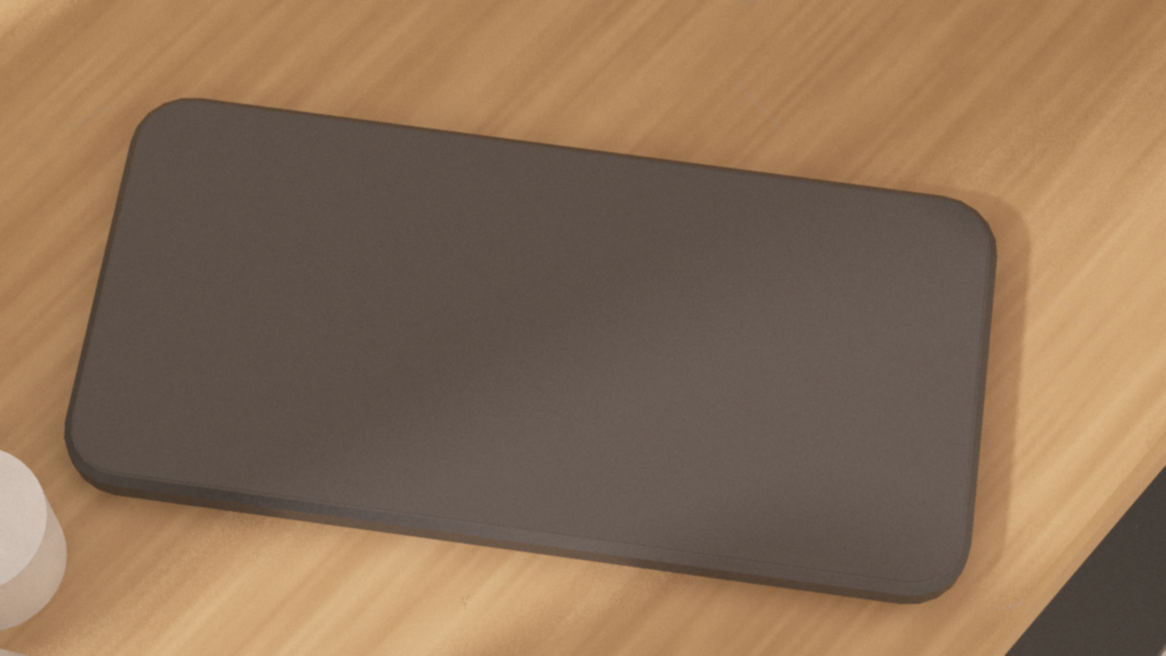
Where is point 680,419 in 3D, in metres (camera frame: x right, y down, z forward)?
(0.017, 0.016, 0.482)

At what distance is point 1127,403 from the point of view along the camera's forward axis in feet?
1.62

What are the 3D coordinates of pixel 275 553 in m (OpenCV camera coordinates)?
(-0.054, 0.040, 0.480)

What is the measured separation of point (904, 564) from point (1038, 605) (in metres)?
0.03

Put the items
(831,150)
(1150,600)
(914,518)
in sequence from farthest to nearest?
(1150,600) → (831,150) → (914,518)

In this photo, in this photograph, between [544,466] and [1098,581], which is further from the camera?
[1098,581]

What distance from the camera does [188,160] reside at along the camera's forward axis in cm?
50.2

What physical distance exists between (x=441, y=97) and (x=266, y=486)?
0.09m

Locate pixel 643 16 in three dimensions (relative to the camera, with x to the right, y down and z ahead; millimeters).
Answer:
(12, -60, 524)

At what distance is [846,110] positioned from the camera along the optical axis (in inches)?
20.34

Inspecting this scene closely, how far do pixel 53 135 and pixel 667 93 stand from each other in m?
0.12

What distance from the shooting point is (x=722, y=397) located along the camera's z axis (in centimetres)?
48.4

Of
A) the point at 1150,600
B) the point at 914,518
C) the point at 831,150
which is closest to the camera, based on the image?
the point at 914,518

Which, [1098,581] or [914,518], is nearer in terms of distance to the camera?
[914,518]

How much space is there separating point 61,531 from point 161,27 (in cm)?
10.4

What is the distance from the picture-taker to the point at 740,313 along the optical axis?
19.31 inches

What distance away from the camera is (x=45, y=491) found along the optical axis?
484 mm

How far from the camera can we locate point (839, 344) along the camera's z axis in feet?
1.60

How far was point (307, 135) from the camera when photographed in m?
0.50

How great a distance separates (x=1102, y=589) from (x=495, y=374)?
1.758ft

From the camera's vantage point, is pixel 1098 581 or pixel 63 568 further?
pixel 1098 581

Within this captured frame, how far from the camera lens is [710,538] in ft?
1.55

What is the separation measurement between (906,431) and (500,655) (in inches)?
3.23
